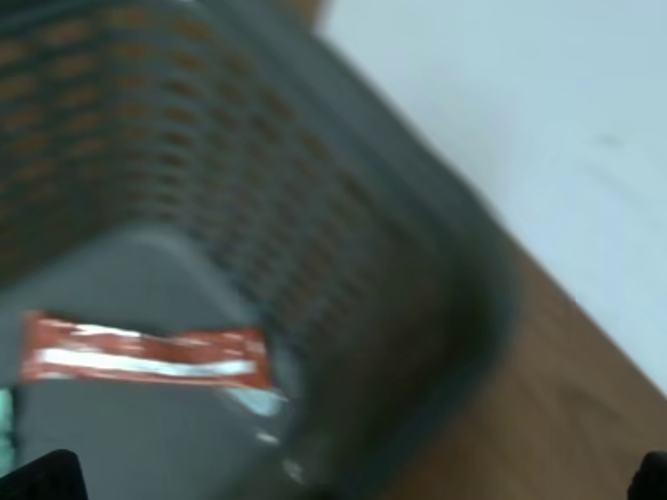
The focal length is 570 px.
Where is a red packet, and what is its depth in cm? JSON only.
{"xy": [72, 350], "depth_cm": 41.7}
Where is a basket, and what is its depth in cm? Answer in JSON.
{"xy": [92, 148], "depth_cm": 38.4}
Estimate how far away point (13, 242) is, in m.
0.397
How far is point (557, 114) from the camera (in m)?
0.541
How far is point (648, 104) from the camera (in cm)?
47.9
